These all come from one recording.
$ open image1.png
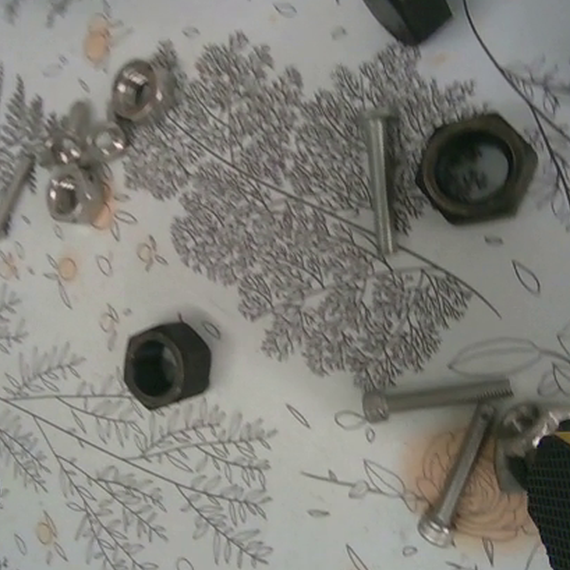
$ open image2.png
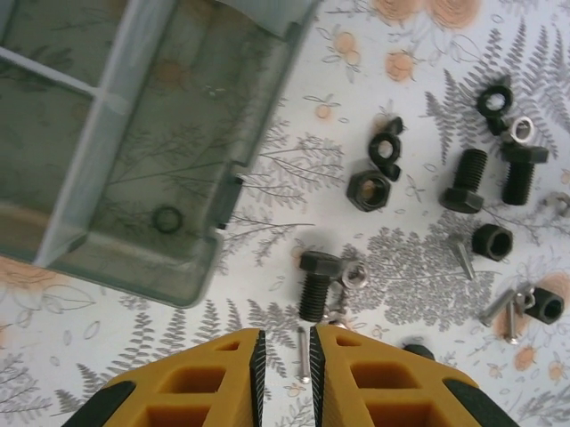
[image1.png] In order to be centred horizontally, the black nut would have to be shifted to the right.
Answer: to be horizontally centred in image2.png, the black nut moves left.
